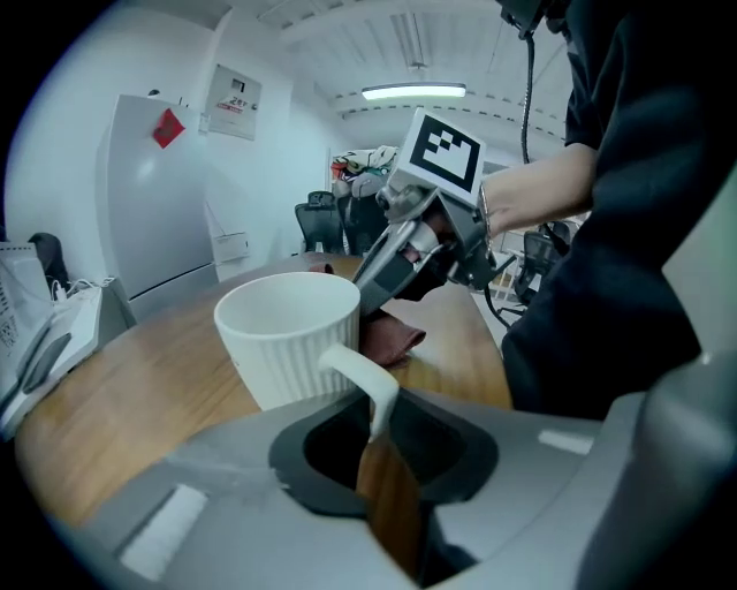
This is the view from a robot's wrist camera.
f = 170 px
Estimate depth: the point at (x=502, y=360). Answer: 18.3 centimetres
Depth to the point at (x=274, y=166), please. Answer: 128.5 centimetres
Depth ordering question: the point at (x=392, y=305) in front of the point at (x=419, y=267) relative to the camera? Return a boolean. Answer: false
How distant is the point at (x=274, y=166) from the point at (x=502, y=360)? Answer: 203.9 centimetres
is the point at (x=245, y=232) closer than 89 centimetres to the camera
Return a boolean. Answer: false
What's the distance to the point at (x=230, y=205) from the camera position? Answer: 101.4 centimetres
